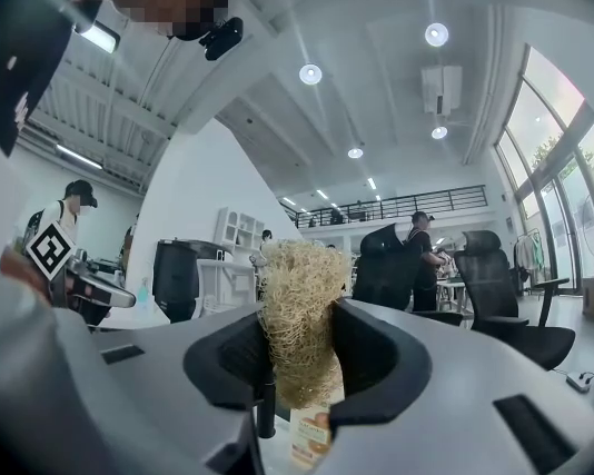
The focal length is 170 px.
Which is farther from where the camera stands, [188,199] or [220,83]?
[188,199]

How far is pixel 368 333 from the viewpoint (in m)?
0.071

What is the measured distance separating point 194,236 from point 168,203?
1.103m

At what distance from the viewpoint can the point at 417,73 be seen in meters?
2.297

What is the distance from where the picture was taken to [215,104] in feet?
4.168

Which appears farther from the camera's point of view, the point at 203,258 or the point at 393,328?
the point at 203,258

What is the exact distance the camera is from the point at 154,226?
4.730 ft

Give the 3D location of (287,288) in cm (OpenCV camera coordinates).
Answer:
(-0.5, 2.9, 9.5)

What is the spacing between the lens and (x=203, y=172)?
2640mm

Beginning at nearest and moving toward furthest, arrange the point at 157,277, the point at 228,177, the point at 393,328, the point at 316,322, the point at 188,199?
the point at 393,328, the point at 316,322, the point at 157,277, the point at 188,199, the point at 228,177

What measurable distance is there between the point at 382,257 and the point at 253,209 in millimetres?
3167

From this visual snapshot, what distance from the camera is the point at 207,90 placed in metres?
1.267

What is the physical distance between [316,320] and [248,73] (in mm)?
1662

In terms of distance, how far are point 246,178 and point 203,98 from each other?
218.9 cm

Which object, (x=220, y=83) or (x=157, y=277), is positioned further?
(x=157, y=277)

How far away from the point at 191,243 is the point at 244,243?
6.059ft

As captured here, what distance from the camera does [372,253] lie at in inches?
38.67

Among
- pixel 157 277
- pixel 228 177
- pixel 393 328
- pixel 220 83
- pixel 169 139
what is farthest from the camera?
pixel 228 177

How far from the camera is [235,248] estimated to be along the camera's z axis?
3082 millimetres

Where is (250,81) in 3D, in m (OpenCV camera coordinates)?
(-0.415, -1.279, 1.043)

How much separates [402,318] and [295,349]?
61 mm

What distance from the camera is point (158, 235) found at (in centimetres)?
148.4

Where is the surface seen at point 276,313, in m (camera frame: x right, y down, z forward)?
(-0.012, 0.042, 0.091)
